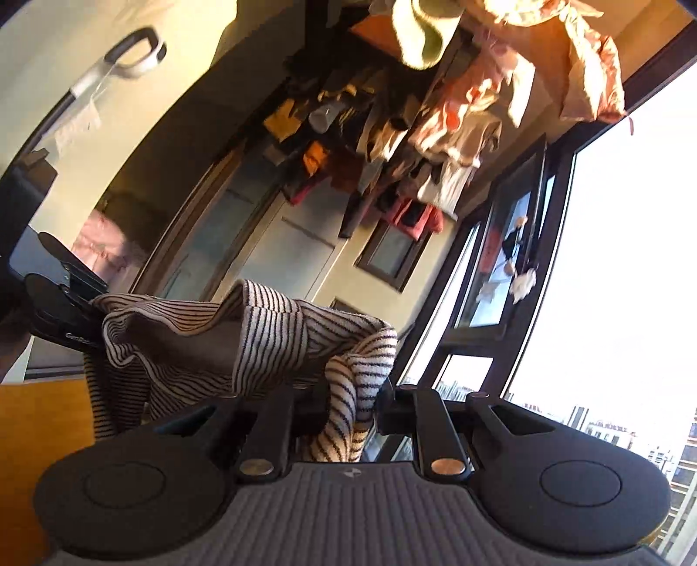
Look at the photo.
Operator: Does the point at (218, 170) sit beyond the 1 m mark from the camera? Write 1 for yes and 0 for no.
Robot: 1
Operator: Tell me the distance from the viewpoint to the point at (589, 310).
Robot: The point at (589, 310) sits about 0.93 m away.
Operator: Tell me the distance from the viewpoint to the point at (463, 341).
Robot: Looks like 1.57 m.
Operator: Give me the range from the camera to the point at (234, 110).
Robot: Maybe 2.92 m.
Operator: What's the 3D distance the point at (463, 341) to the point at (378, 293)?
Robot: approx 1.12 m
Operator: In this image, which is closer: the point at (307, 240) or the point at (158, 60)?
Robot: Pretty sure it's the point at (158, 60).
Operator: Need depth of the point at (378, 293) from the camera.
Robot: I'd say 2.60 m.
